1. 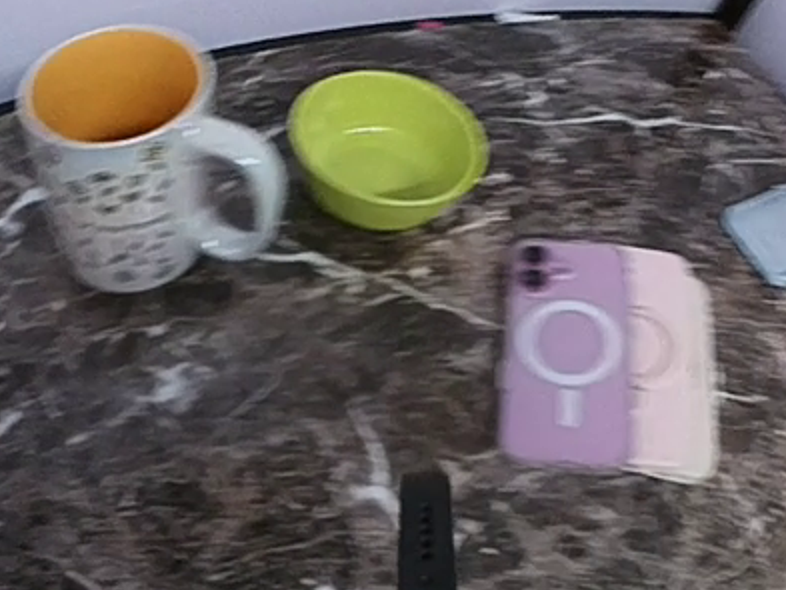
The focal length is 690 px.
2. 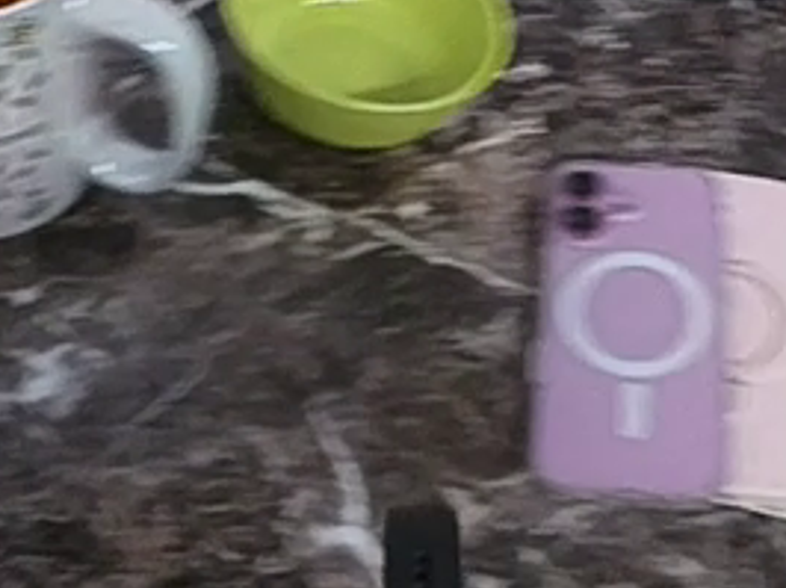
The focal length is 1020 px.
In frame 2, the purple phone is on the right.
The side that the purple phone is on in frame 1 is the right.
